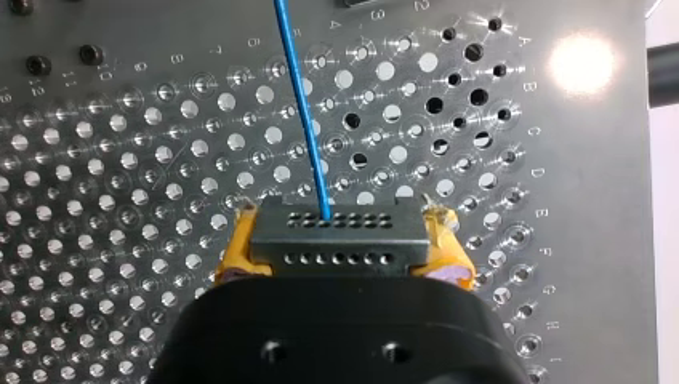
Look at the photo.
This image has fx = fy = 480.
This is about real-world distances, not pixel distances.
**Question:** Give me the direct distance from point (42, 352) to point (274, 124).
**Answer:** 0.208 meters

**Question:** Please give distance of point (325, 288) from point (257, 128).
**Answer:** 0.170 meters

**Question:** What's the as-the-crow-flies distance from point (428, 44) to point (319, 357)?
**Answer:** 0.183 meters

